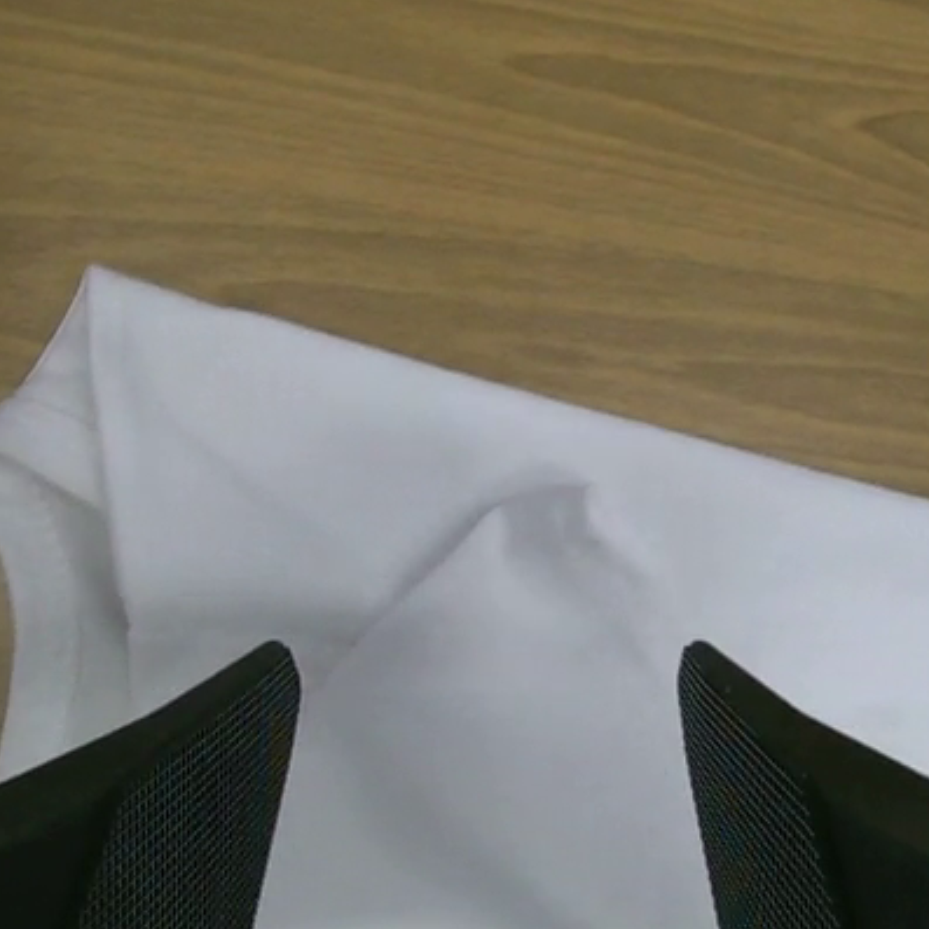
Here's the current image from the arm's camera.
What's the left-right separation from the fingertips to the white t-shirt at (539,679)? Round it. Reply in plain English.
Looks like 1 cm to the right.
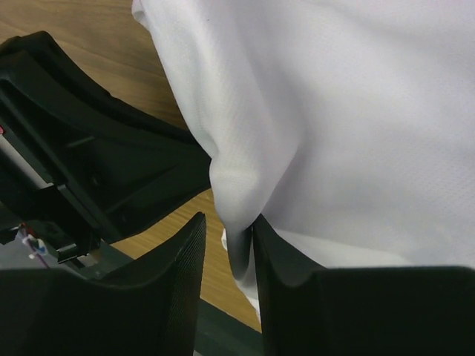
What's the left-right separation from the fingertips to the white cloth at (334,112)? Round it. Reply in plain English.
Looks like 5 cm to the right.
